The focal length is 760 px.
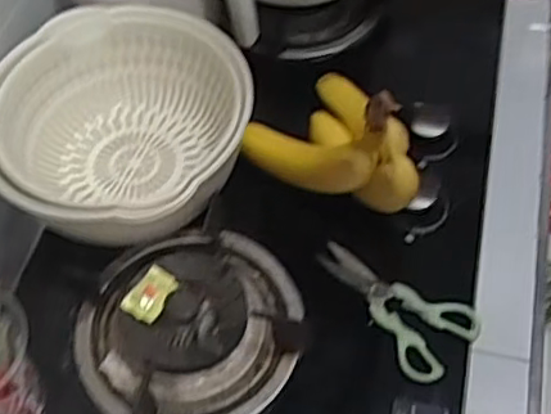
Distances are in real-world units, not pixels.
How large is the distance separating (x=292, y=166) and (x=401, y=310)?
0.543ft

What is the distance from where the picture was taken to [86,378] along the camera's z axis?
64.5 centimetres

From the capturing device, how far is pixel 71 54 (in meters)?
0.76

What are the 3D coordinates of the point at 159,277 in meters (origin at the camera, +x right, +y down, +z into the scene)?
(-0.102, 0.062, 0.663)

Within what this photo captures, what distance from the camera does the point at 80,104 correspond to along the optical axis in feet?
2.53

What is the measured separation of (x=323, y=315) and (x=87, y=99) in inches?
12.97

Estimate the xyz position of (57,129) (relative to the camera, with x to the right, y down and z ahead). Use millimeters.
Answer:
(-222, -79, 761)

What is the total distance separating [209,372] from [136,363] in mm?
63

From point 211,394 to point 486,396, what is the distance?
28.0 centimetres

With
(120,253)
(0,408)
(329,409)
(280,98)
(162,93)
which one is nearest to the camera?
(0,408)

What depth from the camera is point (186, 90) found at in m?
0.78

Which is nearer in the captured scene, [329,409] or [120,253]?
[329,409]

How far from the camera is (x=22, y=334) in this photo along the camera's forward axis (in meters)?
0.58

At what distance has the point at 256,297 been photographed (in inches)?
27.32

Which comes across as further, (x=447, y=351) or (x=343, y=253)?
(x=343, y=253)

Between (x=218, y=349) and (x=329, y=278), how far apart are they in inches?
5.05

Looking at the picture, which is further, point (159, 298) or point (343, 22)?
point (343, 22)

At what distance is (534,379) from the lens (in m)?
0.76

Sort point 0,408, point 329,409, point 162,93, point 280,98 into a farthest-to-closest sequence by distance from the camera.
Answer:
point 280,98
point 162,93
point 329,409
point 0,408

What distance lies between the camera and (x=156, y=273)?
66.3 centimetres

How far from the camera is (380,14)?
0.89 meters

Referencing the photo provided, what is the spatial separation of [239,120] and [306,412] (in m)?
0.25

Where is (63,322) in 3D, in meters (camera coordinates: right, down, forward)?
(-0.193, 0.105, 0.683)
